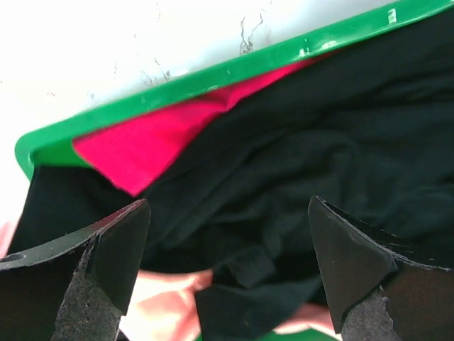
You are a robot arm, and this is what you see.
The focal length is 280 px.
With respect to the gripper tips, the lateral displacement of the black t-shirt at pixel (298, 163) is 4.6 cm right.
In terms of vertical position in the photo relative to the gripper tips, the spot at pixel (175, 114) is further up.
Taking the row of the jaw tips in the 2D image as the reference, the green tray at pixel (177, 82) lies above it.
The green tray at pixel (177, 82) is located 7.2 cm from the end effector's fingertips.
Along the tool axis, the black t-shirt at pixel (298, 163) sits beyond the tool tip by 3.9 cm.
